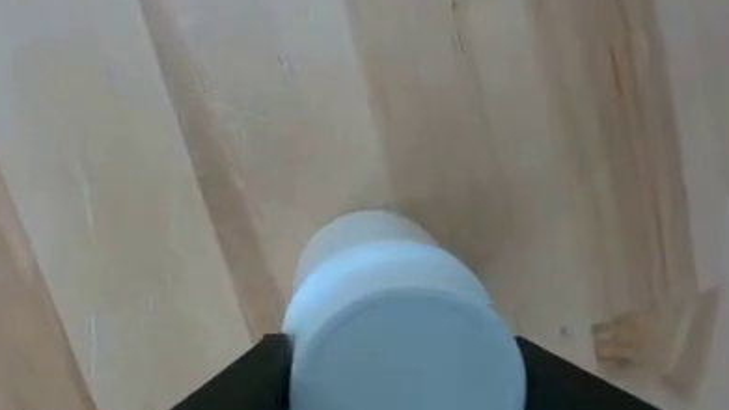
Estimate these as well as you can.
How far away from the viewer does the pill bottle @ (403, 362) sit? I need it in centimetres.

8.6

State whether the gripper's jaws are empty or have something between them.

Something is between them

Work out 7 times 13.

91

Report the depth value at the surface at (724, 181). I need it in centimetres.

17.0

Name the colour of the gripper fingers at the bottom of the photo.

Black

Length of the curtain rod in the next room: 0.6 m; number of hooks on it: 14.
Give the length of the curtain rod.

0.6 m

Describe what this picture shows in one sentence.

A pale, rounded object with a flat round end sits between two dark gripper fingers above a wooden surface made of light and darker planks.

